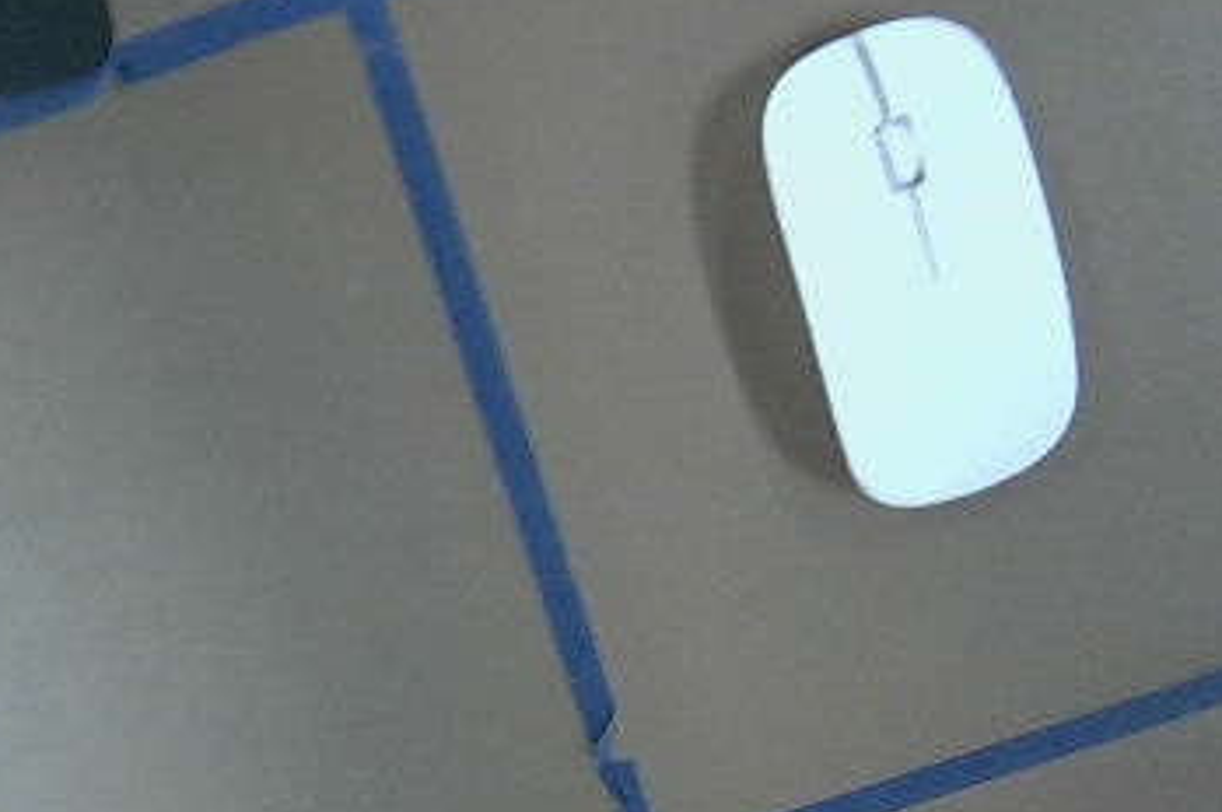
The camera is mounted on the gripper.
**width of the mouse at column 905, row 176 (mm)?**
It's about 59mm across.

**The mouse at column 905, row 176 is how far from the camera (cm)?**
About 36.4cm.

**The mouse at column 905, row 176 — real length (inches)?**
It's 4.4in long.

